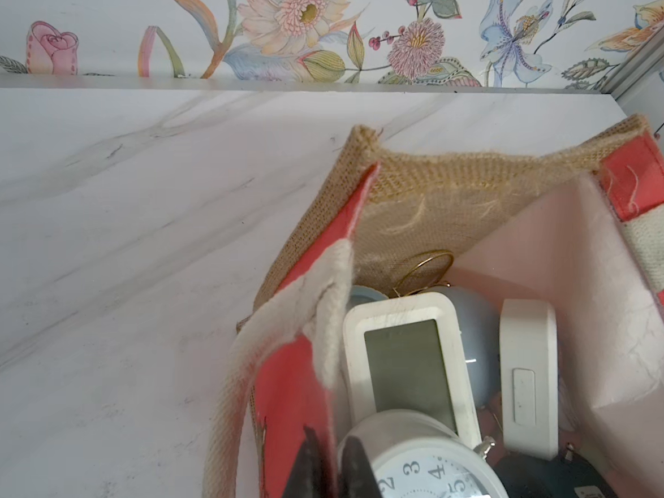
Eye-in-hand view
**Question:** Should the arm shift up or down, in the image from its camera, to be aimed at the white round clock?
[a] down
[b] up
**Answer:** a

**Question:** The white round clock sits on which side of the fingers, left or right?
[a] right
[b] left
**Answer:** a

**Question:** Robot self-check: advance 0.05 meters in gripper direction; still short of the white round clock?
[a] Yes
[b] No
**Answer:** b

